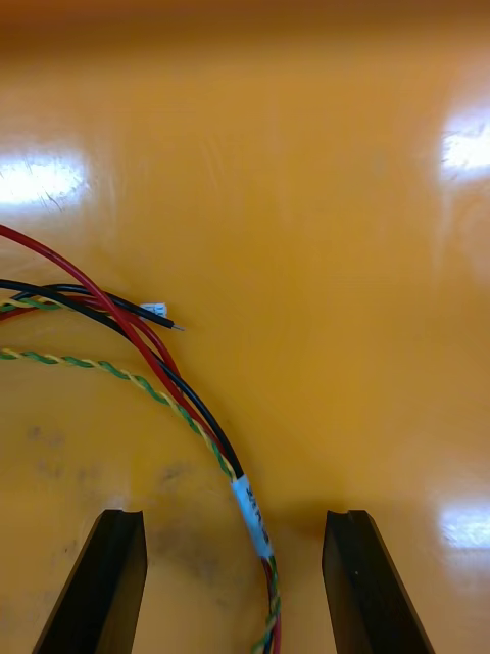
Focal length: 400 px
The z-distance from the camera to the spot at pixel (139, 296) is 0.096 meters.
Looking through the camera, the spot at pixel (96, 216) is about 0.093 meters away.
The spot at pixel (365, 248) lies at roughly 0.091 meters from the camera.
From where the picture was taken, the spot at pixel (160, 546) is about 0.109 meters away.
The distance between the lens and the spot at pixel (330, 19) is 0.082 meters.
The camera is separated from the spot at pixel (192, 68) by 0.086 meters.
